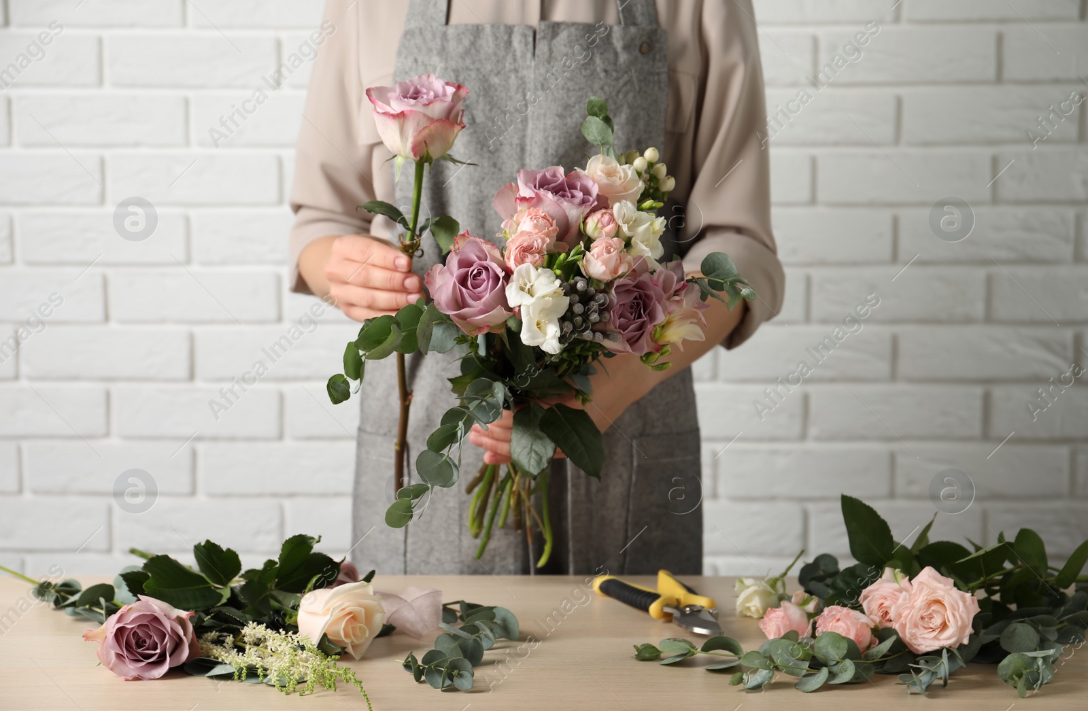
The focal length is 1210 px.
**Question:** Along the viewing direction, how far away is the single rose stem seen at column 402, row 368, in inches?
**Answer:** roughly 39.3 in

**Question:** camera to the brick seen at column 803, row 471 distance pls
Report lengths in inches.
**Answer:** roughly 63.4 in

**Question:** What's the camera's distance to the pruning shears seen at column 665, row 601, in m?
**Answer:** roughly 0.997 m

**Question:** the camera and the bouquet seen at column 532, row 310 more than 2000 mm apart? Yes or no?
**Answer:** no

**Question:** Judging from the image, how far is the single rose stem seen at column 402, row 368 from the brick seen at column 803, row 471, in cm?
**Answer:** roughly 78.1 cm

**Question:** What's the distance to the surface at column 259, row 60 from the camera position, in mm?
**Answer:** roughly 1572 mm

